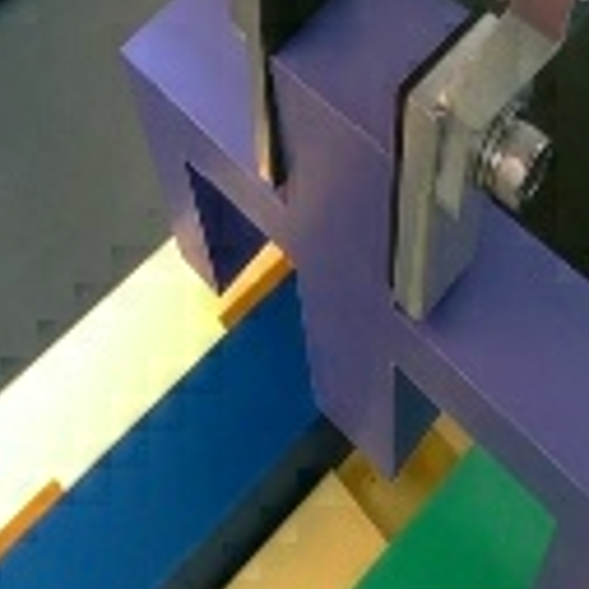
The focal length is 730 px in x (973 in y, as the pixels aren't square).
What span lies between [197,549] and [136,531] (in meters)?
0.018

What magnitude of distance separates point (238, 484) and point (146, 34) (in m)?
0.097

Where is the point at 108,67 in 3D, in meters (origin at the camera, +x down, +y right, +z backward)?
(-0.095, -0.103, -0.416)

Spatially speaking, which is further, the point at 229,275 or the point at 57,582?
the point at 229,275

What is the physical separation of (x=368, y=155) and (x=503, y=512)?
3.90 inches

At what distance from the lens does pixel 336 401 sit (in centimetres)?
21.0

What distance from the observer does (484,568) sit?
18.9 centimetres

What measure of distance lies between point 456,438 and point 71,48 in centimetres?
29.8

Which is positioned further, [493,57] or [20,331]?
[20,331]

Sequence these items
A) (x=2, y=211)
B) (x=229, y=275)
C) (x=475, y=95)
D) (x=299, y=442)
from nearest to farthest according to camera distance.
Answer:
1. (x=475, y=95)
2. (x=299, y=442)
3. (x=229, y=275)
4. (x=2, y=211)

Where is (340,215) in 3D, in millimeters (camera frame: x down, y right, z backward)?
(-12, 10, -153)

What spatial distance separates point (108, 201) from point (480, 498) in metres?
0.239

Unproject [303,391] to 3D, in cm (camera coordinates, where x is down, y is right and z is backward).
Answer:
(2.2, 0.3, -22.0)

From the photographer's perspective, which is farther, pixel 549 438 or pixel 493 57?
pixel 549 438

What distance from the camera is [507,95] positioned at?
0.355ft

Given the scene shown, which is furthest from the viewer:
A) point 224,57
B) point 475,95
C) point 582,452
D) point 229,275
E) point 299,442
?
point 229,275

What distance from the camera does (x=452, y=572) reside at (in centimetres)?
19.0

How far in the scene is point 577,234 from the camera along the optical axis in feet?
1.017

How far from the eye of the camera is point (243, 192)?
18.2 centimetres

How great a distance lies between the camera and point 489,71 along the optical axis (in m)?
0.109

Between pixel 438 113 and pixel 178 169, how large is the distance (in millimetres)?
114

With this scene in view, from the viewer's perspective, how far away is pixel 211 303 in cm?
27.0

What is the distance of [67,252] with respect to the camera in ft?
1.176
